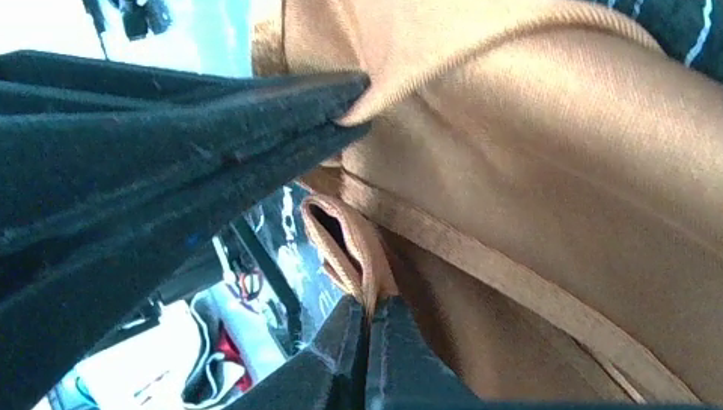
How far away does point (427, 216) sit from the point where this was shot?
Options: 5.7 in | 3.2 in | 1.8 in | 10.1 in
5.7 in
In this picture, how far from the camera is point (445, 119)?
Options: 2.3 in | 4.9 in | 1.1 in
4.9 in
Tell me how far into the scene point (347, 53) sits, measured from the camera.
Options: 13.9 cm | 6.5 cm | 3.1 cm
13.9 cm
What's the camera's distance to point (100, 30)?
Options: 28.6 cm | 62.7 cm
62.7 cm
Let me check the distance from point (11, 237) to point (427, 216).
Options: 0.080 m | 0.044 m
0.080 m
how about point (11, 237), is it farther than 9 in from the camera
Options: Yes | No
No
